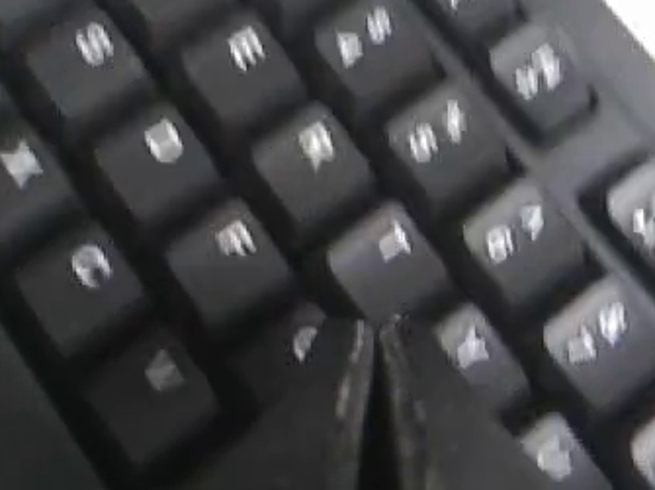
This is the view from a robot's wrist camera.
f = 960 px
Distance the end effector must still advance to draw even with the keyboard near (157, 57)?
Answer: 2.0 inches
With depth held fixed, what translation aligns the gripper with the keyboard near (157, 57)?
Answer: 1.3 inches left / 1.5 inches up
